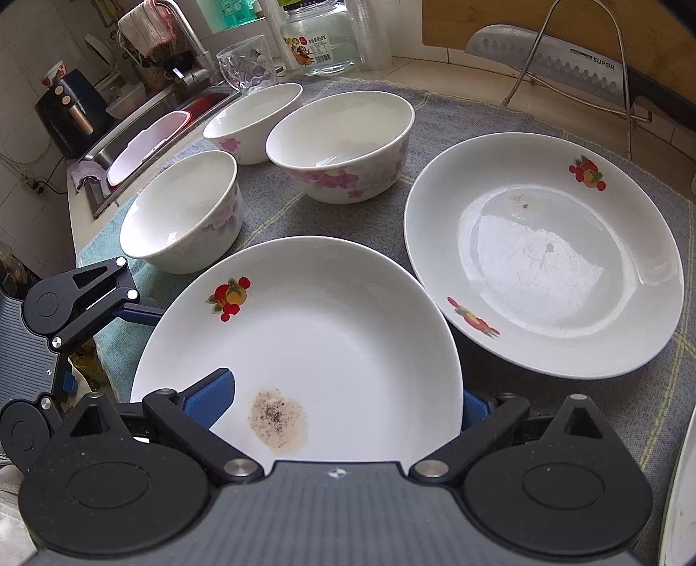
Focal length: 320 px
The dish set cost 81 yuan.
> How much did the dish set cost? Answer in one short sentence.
The dish set cost 81 yuan.
> From the camera's point of view, is the sink located at 108,149 more than 500 mm away? Answer in JSON.
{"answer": true}
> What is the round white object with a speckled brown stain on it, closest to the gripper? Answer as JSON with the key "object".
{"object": "plate"}
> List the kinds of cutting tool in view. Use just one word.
Knife
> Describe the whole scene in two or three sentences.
A black gripper with blue pads reaches over a kitchen counter covered with a grey cloth. White dishes with fruit and flower patterns are laid out on the cloth, and one has a brown stain. A sink is at the back left, and a blade and a wooden board are at the back right.
